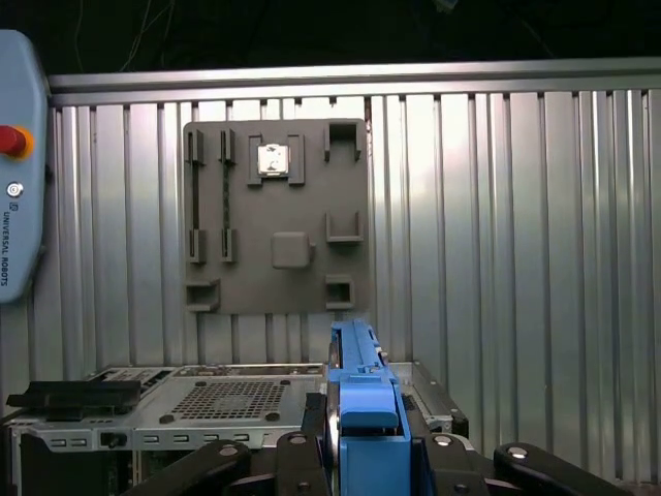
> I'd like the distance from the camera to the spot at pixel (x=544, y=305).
46.9 centimetres or so.
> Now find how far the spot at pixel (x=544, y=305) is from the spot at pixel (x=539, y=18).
roughly 125.4 centimetres
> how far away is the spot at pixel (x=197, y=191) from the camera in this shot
It's 45.7 centimetres away.
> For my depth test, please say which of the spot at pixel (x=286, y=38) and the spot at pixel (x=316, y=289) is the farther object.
The spot at pixel (x=286, y=38) is farther.
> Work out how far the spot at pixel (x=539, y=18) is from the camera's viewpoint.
The depth is 131.0 centimetres.
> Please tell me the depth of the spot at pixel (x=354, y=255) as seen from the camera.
The depth is 46.4 centimetres.
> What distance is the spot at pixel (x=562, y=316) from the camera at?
I'd say 46.8 centimetres.
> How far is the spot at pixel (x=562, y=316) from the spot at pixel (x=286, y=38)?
Straight line: 121.8 centimetres.
